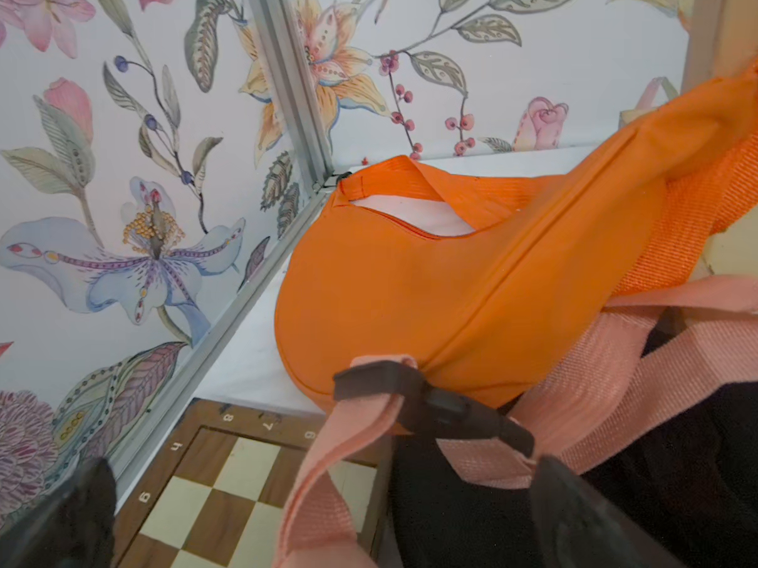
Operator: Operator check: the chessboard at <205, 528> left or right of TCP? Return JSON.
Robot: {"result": "left"}
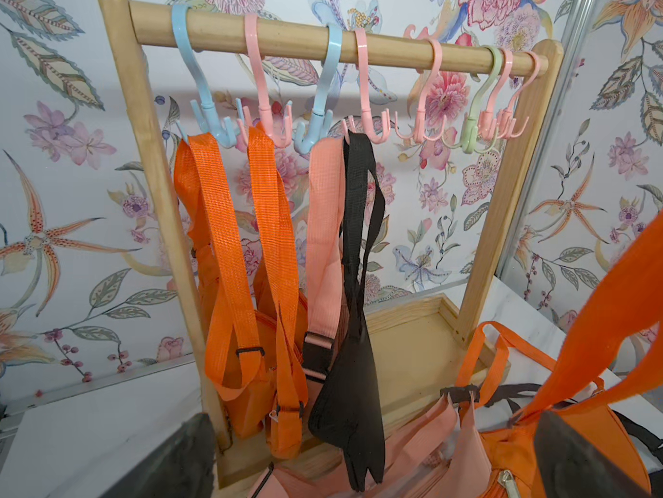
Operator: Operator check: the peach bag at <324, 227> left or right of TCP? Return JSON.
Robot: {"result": "left"}
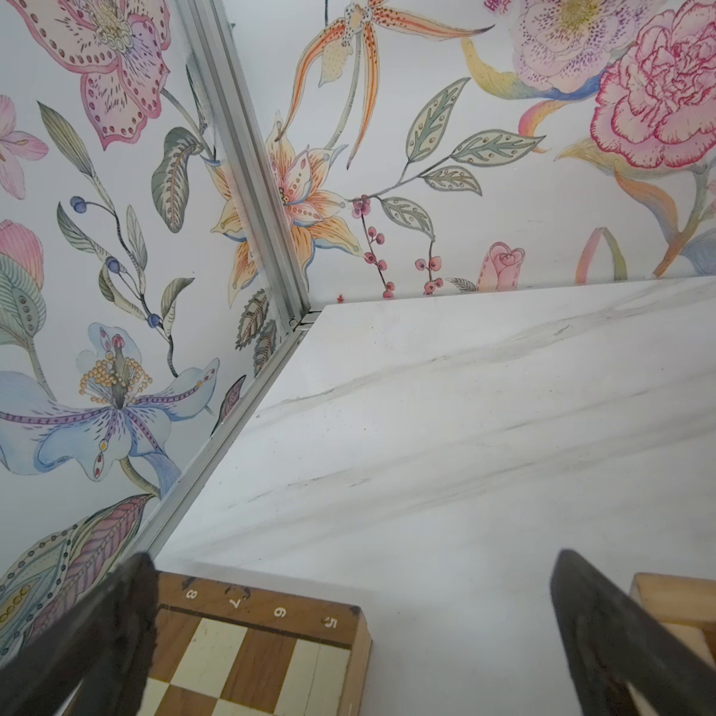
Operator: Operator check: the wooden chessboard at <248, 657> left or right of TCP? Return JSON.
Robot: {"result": "left"}
